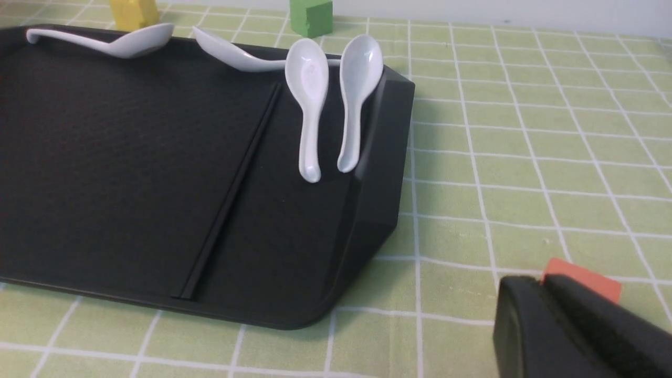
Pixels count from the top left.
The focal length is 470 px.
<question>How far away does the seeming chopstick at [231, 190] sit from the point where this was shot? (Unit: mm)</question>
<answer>Estimated at 326 millimetres.</answer>
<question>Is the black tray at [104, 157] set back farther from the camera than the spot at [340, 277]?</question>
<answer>yes</answer>
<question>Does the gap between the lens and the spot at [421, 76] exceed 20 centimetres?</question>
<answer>yes</answer>
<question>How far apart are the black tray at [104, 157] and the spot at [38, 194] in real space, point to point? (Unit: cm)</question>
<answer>Close to 4.9 centimetres.</answer>
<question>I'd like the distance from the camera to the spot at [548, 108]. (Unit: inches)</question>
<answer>16.2 inches from the camera.</answer>
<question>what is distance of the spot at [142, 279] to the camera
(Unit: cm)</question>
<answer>The spot at [142, 279] sits about 27.1 centimetres away.</answer>
